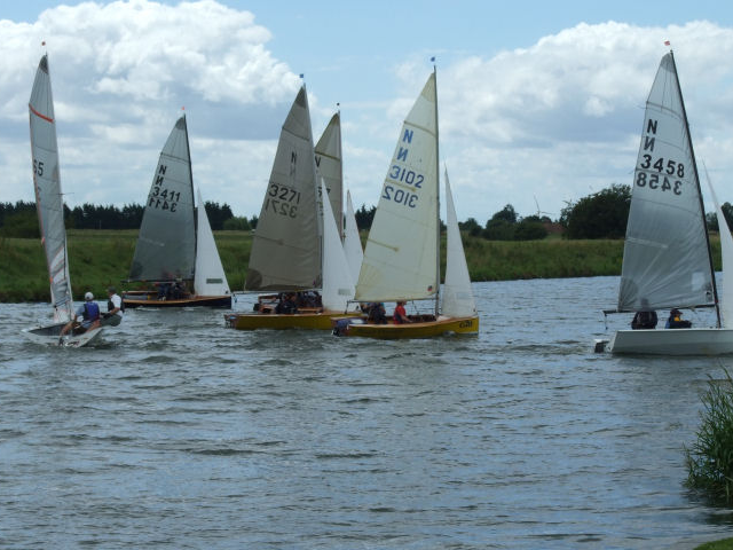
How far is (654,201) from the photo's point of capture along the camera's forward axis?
34123 mm

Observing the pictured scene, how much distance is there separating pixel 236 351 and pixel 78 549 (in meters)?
24.6

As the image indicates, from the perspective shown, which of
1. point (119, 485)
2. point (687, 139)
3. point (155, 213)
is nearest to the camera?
point (119, 485)

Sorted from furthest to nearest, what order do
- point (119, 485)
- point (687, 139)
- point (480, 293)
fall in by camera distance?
point (480, 293), point (687, 139), point (119, 485)

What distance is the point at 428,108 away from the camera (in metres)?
40.7

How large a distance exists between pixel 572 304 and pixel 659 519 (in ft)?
147

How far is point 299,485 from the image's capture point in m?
18.5

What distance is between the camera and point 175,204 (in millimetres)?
59039

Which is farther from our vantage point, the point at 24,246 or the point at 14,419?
the point at 24,246

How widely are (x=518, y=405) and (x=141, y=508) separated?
11.8m

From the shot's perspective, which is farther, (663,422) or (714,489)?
(663,422)

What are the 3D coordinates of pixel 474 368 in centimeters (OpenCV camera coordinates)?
(310, 268, 3346)

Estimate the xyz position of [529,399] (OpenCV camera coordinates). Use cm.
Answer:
(384, 292, 2744)

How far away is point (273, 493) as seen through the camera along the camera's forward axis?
58.7 ft

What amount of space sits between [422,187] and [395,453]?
20.9m

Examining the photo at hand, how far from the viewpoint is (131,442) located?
2234cm

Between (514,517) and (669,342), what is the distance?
18539mm

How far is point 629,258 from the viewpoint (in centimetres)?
3465

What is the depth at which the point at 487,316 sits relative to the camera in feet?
170

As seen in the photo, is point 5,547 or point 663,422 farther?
point 663,422

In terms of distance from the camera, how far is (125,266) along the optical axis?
75.0 metres

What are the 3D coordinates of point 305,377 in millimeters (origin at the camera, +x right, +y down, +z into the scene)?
(-1684, 2817, 32130)

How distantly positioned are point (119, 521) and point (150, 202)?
146ft
